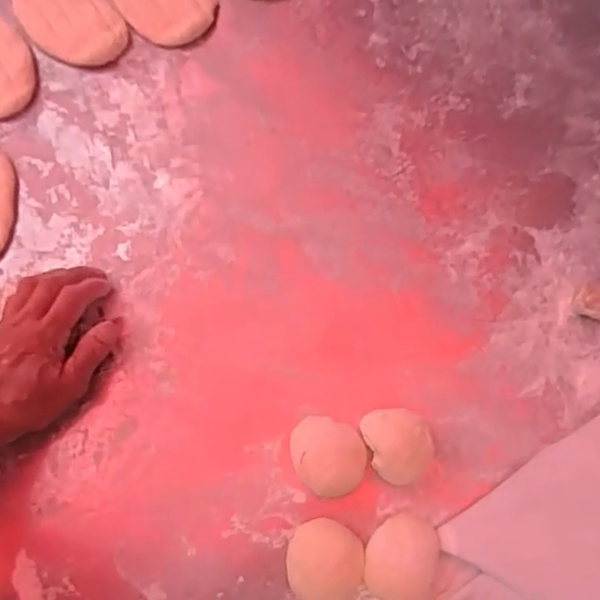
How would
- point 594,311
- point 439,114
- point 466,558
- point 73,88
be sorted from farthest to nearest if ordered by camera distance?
point 73,88, point 439,114, point 594,311, point 466,558

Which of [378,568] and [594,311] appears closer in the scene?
[378,568]

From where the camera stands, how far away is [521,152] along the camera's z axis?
1.748 ft

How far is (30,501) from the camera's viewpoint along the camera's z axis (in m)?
0.478

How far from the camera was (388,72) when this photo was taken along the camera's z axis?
0.593 metres

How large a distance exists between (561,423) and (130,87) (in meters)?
0.511

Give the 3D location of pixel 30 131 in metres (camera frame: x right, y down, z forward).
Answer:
(-0.245, -0.150, 0.610)

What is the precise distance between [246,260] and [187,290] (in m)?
0.057

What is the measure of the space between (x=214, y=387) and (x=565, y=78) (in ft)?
1.447

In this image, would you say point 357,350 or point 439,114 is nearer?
point 357,350

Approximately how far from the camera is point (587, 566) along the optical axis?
1.167ft

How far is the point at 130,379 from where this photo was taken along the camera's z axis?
50.4 cm

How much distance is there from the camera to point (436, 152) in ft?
1.805

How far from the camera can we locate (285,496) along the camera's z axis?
0.454 m

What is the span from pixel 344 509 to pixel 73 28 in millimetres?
525

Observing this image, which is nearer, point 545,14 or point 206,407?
point 206,407

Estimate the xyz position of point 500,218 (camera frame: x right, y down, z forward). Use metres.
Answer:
(0.183, -0.073, 0.513)

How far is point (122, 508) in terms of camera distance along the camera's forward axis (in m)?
0.464

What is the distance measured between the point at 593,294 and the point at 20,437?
48.5 centimetres

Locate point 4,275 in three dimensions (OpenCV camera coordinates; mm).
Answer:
(-254, -16, 556)

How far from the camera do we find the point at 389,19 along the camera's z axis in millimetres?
610

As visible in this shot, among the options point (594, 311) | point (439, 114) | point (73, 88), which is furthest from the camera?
point (73, 88)

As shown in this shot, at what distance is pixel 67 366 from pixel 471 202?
369 mm
